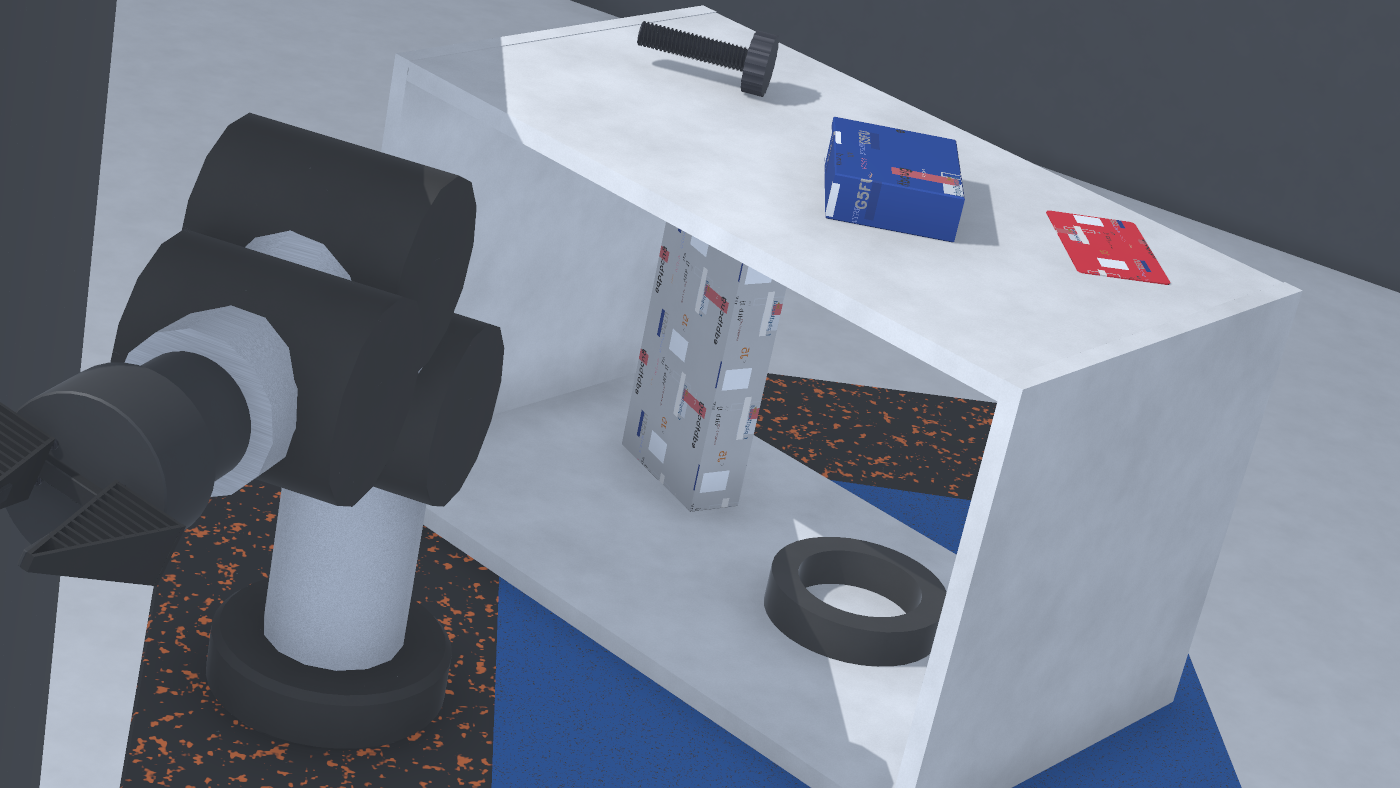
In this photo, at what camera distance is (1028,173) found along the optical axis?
1597mm

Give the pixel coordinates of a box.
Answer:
[893, 179]

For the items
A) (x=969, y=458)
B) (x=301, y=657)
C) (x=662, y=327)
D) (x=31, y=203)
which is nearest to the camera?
(x=31, y=203)

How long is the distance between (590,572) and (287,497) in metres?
0.264

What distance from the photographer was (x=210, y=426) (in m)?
1.108

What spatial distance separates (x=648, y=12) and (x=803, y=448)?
140.83 inches

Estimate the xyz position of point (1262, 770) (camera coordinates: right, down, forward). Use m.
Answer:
(0.683, 0.457, 3.253)

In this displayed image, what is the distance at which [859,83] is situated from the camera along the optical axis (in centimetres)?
168.7

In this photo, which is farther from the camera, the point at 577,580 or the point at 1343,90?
the point at 1343,90

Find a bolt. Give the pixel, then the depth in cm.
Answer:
(720, 54), 162.1 cm

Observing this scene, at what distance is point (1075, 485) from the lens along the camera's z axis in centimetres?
140.4

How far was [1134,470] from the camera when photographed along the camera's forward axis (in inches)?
57.03

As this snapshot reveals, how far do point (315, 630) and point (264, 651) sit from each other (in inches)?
1.35

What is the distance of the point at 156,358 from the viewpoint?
1.135m

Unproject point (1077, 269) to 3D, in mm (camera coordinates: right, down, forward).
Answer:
(207, -68, 1471)

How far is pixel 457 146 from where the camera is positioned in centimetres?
163.1

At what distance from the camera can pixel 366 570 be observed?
55.08 inches

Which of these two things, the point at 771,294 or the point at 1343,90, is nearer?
the point at 771,294

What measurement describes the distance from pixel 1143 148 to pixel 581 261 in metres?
3.314
